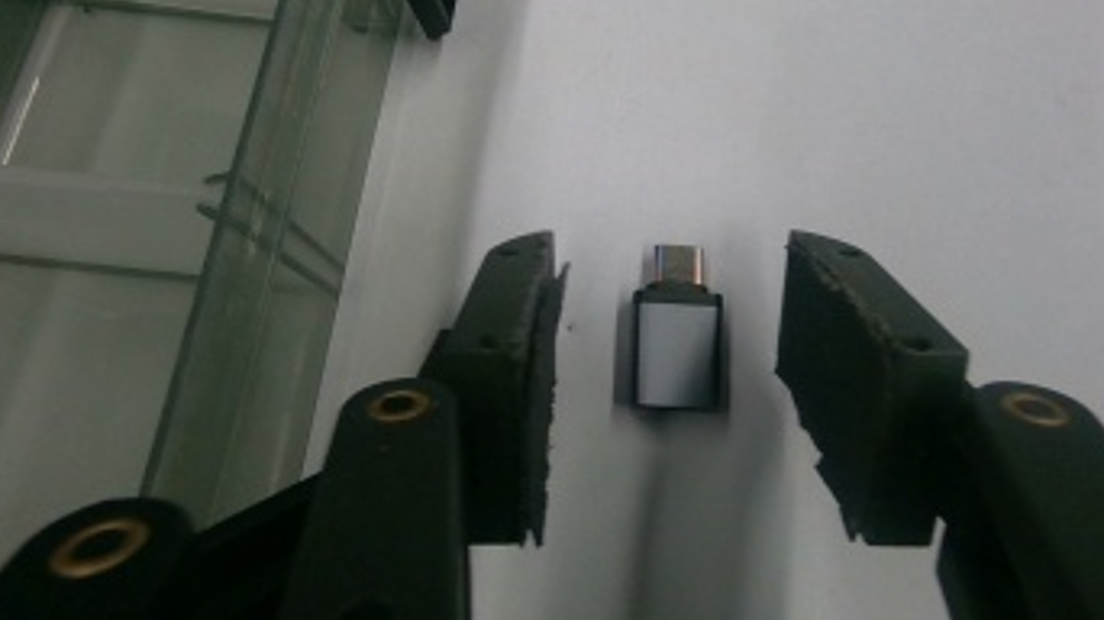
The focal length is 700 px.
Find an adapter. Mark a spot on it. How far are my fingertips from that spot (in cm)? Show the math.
Where the fingertips would meet: pixel (670, 292), depth ≈ 11.4 cm
Adapter: pixel (679, 311), depth ≈ 11.1 cm
Ahead = object depth - fingertip depth = 11.1 - 11.4 = -0.3 cm
Right of the fingertips ≈ 0.1 cm
Down from the fingertips ≈ 0.3 cm
Total distance = √(ahead² + right² + down²) = √((-0.3)² + 0.1² + 0.3²) = 0.4 cm
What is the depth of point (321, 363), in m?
0.111
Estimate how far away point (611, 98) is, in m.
0.129
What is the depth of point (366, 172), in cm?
12.1
